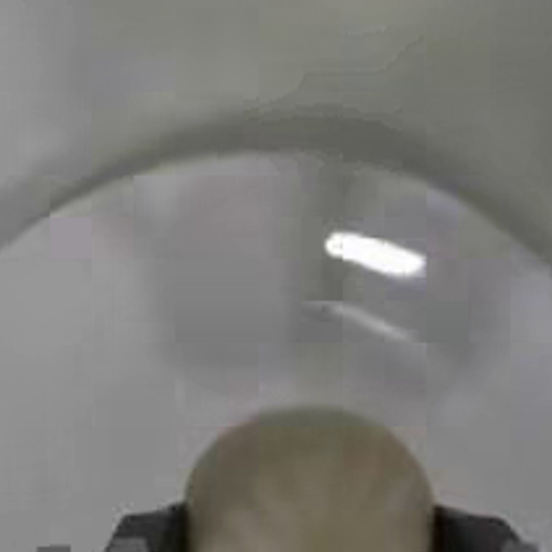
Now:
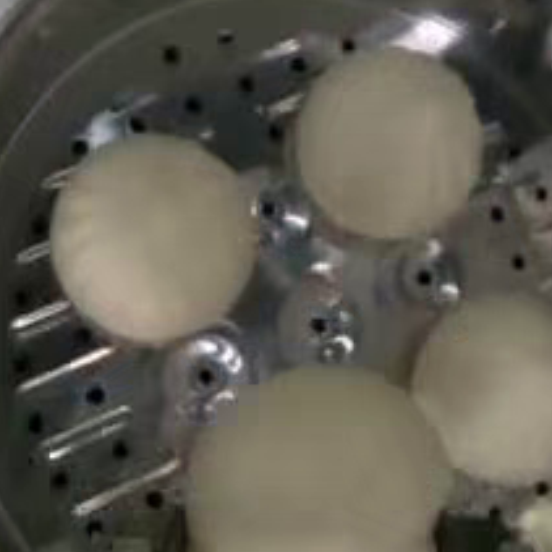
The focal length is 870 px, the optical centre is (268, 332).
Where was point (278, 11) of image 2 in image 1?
out of view
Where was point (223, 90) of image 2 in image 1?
out of view
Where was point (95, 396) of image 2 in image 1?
out of view
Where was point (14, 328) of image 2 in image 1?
out of view
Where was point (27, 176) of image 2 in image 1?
out of view
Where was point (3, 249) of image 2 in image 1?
out of view
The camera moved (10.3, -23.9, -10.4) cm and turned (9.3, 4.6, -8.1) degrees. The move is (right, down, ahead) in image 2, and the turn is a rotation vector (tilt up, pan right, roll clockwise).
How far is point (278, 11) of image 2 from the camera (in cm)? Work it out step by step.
Match in image 1: out of view, so can't triangulate
Estimated depth ≈ 36.6 cm
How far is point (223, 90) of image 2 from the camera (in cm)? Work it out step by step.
Match in image 1: out of view, so can't triangulate
Estimated depth ≈ 36.2 cm
